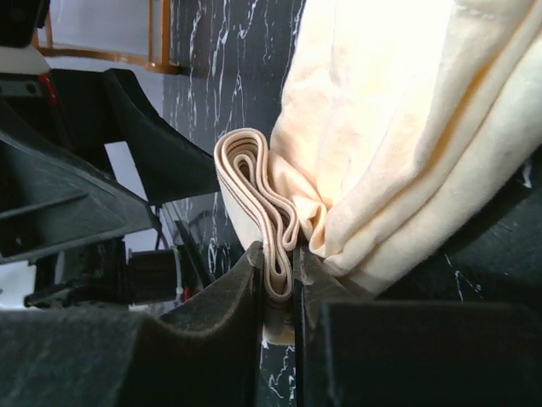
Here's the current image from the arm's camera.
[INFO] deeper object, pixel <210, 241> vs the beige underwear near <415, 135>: pixel <210, 241>
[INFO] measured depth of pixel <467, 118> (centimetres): 7.5
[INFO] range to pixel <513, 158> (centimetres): 7.2
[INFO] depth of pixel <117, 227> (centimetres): 18.2
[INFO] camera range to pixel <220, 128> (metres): 0.304
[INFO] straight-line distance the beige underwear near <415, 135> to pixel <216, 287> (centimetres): 6.1
